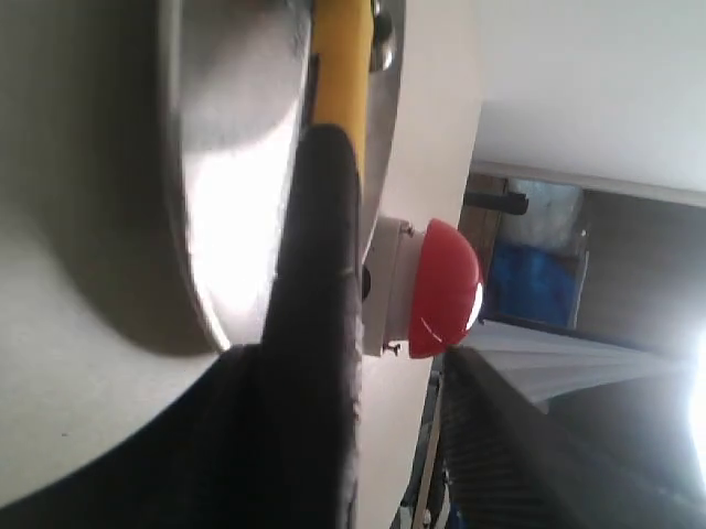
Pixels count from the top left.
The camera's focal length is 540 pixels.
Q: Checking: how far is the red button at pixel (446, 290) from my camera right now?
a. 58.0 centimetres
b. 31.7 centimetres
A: b
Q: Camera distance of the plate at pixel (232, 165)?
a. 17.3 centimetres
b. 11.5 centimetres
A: a
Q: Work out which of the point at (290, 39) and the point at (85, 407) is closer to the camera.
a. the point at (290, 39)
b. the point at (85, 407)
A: b
